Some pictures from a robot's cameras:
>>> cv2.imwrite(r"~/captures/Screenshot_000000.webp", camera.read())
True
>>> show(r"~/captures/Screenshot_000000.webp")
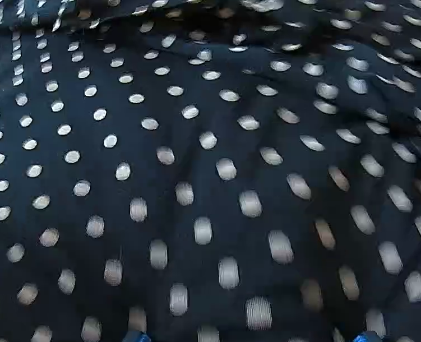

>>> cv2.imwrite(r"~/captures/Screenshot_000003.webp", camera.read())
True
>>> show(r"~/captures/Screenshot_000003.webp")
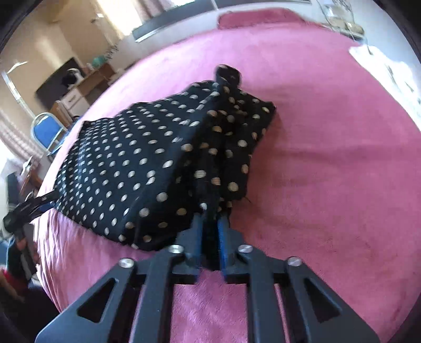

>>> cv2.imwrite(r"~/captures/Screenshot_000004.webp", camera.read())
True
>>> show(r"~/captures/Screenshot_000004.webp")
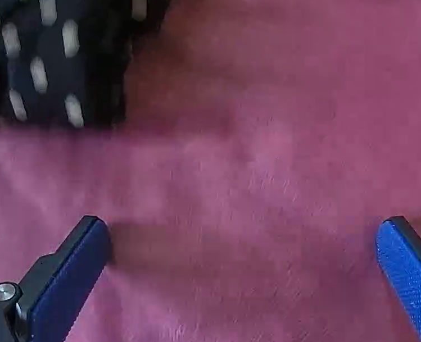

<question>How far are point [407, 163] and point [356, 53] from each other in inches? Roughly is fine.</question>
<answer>approx. 2 inches</answer>
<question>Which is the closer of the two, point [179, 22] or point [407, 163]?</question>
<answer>point [407, 163]</answer>
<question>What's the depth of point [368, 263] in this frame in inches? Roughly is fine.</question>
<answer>approx. 4 inches</answer>
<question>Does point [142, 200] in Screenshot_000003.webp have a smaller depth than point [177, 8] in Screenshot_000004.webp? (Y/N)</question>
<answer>Y</answer>
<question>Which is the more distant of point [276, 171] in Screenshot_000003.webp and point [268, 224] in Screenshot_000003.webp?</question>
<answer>point [276, 171] in Screenshot_000003.webp</answer>
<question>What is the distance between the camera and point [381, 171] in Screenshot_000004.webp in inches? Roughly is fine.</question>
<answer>approx. 5 inches</answer>
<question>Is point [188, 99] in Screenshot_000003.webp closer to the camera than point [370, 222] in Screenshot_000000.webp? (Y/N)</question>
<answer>N</answer>
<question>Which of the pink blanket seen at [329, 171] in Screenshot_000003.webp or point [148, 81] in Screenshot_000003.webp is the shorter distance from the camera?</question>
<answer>the pink blanket seen at [329, 171] in Screenshot_000003.webp</answer>
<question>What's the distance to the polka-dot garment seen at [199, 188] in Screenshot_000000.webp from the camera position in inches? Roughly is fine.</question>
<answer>approx. 5 inches</answer>
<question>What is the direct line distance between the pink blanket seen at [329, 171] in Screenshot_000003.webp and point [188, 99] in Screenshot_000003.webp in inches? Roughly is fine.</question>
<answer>approx. 8 inches</answer>
